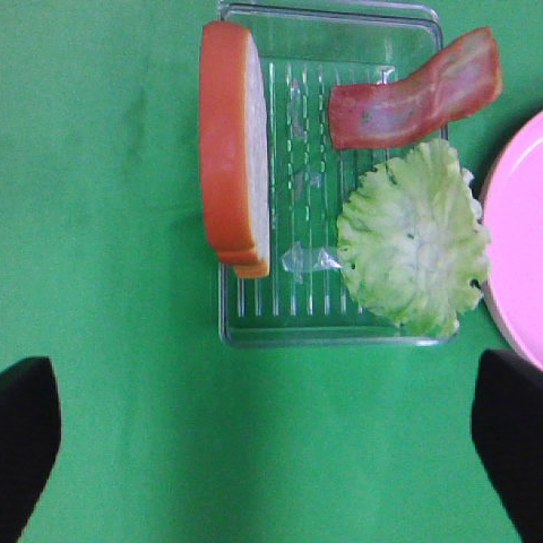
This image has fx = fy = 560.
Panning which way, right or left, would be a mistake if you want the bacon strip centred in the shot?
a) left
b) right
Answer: a) left
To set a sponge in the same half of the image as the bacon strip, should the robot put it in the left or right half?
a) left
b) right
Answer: b) right
